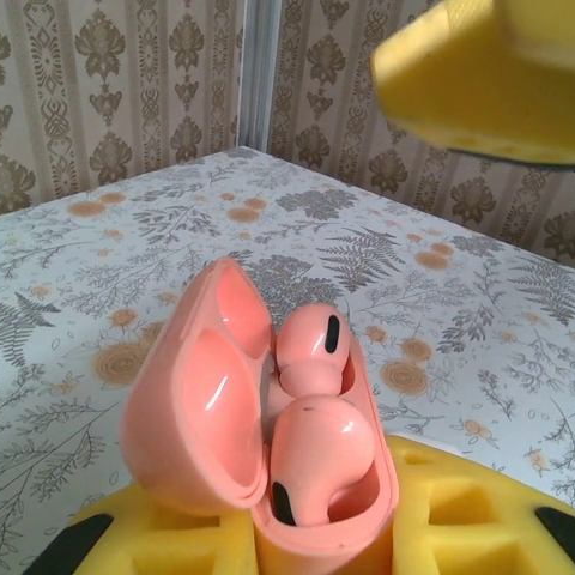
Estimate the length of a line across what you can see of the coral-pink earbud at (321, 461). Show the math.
True size: about 1.4 cm
Edge pixels: (270, 461), (373, 461)
Size in pixels = 373 - 270 = 103 px
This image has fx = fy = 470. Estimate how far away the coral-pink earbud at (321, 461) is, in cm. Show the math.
Depth = focal length * true size / size in pixels = 470 * 1.4 / 103 = 6.4 cm
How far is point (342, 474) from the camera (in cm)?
6.3
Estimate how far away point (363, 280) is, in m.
0.50
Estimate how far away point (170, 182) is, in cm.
63.4
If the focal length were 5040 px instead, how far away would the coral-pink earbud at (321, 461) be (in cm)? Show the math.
Depth = focal length * true size / size in pixels = 5040 * 1.4 / 103 = 68.5 cm
